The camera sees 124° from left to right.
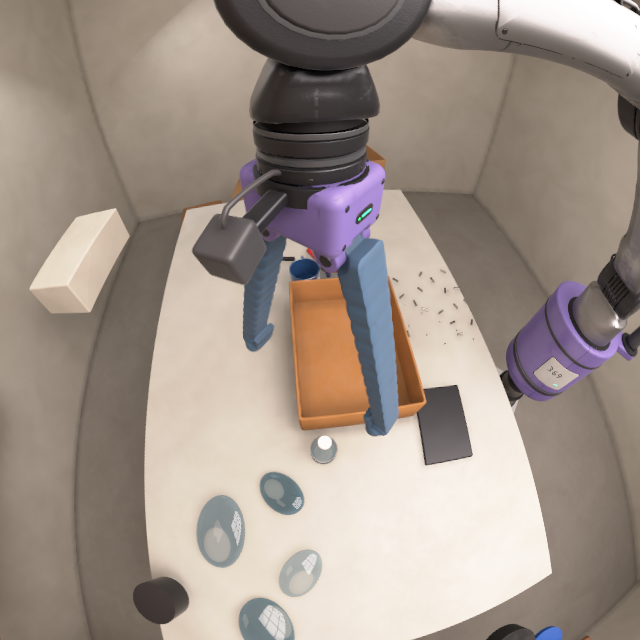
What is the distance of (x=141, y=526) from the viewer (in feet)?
3.680

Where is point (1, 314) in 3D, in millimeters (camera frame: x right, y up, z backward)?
(-1619, 28, -876)

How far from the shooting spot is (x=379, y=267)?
0.195 m

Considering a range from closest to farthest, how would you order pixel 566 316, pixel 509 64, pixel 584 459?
pixel 566 316 < pixel 584 459 < pixel 509 64

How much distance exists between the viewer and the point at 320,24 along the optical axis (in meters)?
0.066

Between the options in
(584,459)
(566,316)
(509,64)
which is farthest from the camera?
(509,64)

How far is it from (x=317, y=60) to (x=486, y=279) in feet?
8.108

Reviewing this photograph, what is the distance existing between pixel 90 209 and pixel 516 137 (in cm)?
372.2

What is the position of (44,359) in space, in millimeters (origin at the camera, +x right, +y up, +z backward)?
(-1617, -232, -1195)

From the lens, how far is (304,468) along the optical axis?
0.744 m

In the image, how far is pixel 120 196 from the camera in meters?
2.177

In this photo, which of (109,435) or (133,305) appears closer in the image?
(109,435)

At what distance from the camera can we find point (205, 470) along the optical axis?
0.727m

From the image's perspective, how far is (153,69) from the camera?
56.06 inches

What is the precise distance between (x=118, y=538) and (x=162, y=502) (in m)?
1.035

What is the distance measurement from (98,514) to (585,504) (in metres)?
3.013

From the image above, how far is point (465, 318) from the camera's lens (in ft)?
3.388

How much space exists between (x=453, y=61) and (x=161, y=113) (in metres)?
2.480

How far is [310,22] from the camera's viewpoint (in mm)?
64

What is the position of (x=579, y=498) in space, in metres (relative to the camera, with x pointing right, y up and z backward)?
(1.670, -1.149, -1.128)

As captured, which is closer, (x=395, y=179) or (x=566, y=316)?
(x=566, y=316)

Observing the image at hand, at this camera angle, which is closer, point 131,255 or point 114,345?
point 114,345

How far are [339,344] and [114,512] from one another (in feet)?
5.245
